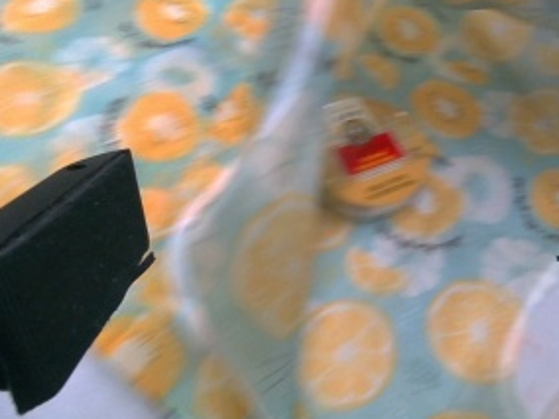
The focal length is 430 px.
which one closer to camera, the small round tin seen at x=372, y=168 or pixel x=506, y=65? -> the small round tin seen at x=372, y=168
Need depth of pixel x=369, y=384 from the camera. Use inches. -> 7.7 in
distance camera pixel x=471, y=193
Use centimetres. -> 24.3 cm
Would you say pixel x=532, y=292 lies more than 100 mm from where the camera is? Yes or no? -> yes
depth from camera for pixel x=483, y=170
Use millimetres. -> 251 mm
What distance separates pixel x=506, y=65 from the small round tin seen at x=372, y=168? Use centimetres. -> 15.3 cm
